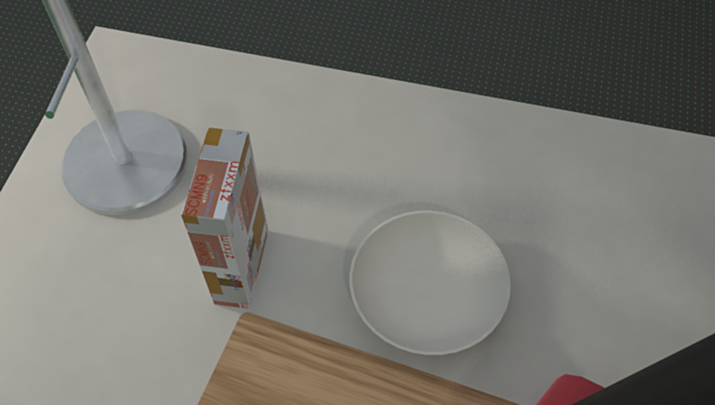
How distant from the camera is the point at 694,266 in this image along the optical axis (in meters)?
0.828

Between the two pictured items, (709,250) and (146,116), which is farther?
(146,116)

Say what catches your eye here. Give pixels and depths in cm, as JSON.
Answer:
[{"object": "bowl", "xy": [430, 283], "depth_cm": 81.5}]

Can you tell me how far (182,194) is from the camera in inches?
34.64

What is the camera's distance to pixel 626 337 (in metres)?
0.786

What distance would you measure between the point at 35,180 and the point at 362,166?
366 mm

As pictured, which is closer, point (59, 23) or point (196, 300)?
point (59, 23)

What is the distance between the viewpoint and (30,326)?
0.797 metres

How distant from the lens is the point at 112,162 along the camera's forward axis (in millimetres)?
887

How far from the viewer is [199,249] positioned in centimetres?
70.9

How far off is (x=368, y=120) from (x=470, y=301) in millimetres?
257

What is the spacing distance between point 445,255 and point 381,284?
7.5 cm

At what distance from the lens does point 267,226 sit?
84.6 centimetres

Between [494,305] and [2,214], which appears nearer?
[494,305]

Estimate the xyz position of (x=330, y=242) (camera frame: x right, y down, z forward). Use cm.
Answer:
(-2.9, 4.3, 84.6)

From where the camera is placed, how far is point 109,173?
2.883 ft

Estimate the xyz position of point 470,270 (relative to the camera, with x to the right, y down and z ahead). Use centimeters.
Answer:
(11.7, 7.0, 81.7)

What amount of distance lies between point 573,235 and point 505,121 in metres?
0.164
